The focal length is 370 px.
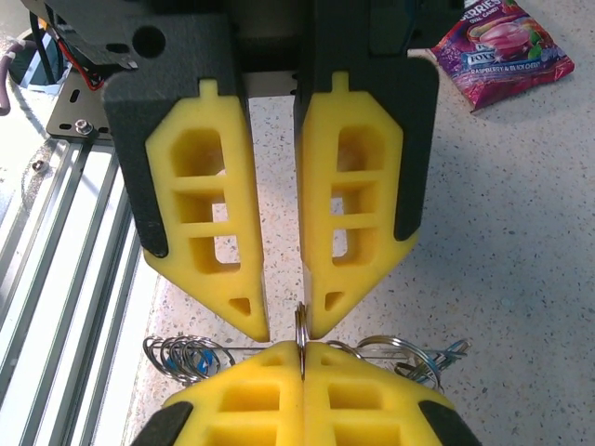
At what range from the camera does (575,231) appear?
32.2cm

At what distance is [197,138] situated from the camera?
7.7 cm

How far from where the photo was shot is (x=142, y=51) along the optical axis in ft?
0.231

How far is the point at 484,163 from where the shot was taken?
345mm

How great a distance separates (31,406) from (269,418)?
0.274 meters

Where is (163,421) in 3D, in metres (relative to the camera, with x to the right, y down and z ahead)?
(-0.022, 0.031, 0.058)

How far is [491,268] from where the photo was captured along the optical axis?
11.96 inches

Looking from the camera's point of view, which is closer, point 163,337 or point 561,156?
point 163,337

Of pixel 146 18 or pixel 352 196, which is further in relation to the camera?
pixel 352 196

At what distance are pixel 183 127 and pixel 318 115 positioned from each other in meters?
0.027

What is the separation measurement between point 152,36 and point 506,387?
311mm

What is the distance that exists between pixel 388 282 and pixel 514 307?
0.104 metres

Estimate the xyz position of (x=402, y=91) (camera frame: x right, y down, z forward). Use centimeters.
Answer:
(2.1, -2.8, 7.4)

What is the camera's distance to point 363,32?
0.070 m

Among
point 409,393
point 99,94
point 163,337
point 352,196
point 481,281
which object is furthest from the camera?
point 99,94

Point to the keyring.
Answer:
(300, 323)

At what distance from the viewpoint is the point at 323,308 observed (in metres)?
0.090

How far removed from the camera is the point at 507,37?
0.367 meters
